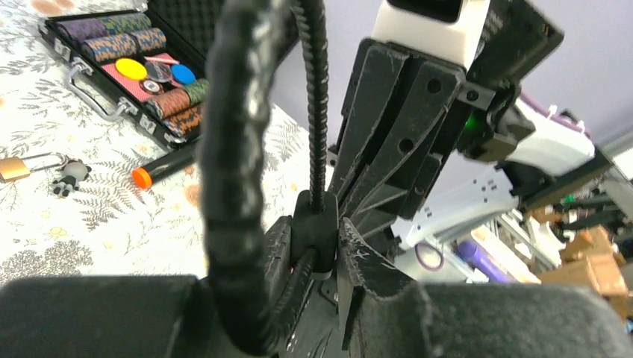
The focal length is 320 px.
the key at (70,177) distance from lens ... 43 centimeters.
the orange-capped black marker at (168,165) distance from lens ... 51 centimeters.
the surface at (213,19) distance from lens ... 68 centimeters.
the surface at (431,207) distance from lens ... 53 centimeters.
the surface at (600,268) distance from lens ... 265 centimeters.
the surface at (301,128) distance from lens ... 83 centimeters.
